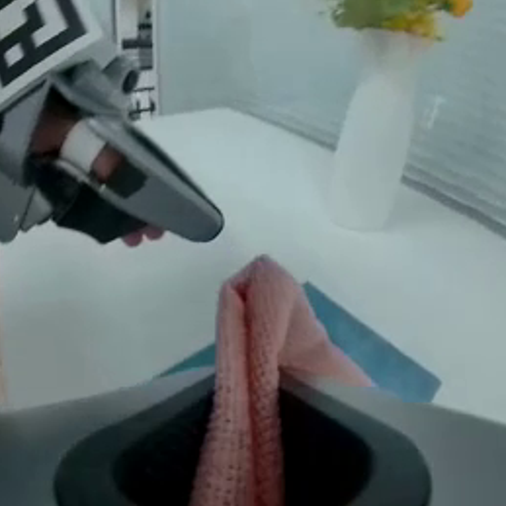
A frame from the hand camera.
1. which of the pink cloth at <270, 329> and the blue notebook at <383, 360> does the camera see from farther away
The blue notebook, by depth.
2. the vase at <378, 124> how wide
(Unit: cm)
roughly 8.3 cm
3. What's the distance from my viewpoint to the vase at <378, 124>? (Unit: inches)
About 12.6 in.
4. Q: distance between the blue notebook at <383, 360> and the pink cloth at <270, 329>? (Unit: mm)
I get 179 mm.
